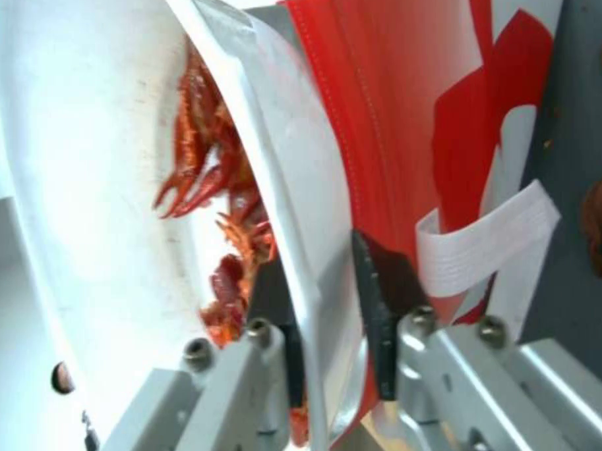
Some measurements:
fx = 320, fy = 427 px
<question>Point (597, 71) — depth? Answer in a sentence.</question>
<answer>The distance from the camera to point (597, 71) comes out to 29.6 cm.</answer>
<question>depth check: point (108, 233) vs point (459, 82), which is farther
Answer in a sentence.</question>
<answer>Of point (108, 233) and point (459, 82), the one with the larger depth is point (459, 82).</answer>
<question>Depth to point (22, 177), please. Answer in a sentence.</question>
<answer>The distance from the camera to point (22, 177) is 16.9 cm.</answer>
